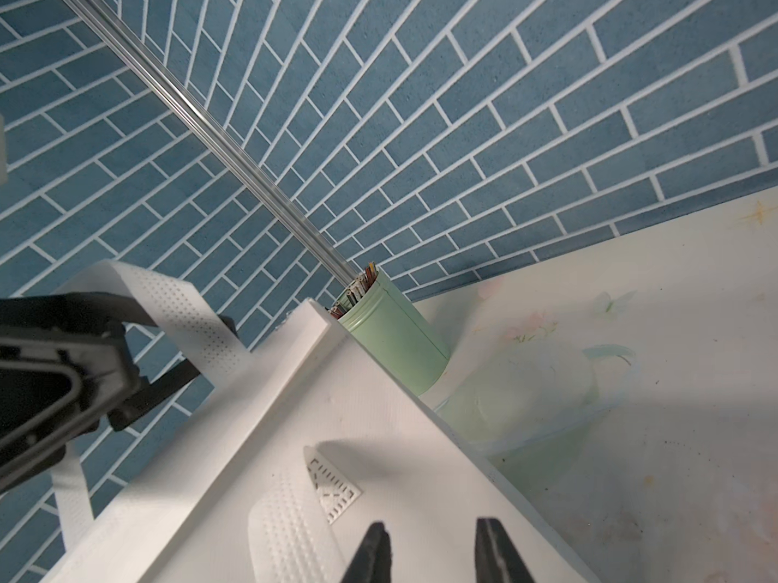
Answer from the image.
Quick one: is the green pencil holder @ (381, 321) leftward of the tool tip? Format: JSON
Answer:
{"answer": true}
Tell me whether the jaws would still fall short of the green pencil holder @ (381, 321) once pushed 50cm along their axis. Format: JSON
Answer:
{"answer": false}
